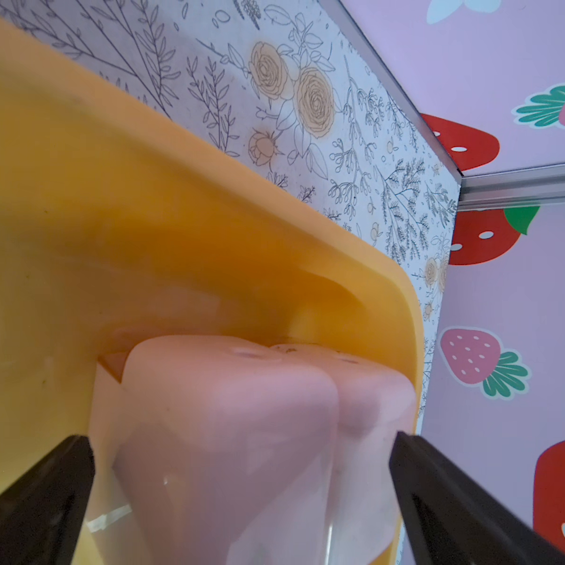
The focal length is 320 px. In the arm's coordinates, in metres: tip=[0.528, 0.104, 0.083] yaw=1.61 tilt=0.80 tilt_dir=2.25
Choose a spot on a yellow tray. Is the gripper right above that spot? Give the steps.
Yellow tray: at (21, 226)
Where the gripper would land: (242, 458)
Gap right in the image ≈ -0.049 m
Gap up in the image ≈ 0.065 m
Image right, in the arm's axes = (cos(yaw), sin(yaw)) = (cos(1.61), sin(1.61)) = (-0.039, 0.999)
Image up, in the arm's axes = (-sin(yaw), cos(yaw)) = (-0.999, -0.039)
Move = gap right × image right + gap up × image up = -0.049 × (-0.039, 0.999) + 0.065 × (-0.999, -0.039) = (-0.063, -0.051) m
Target = tip + move = (0.528, 0.104) + (-0.063, -0.051) = (0.465, 0.053) m
Length of the move = √((-0.063)² + (-0.051)²) = 0.081 m
Lined up (within 0.02 m)? 0.081 ≥ 0.02, so no
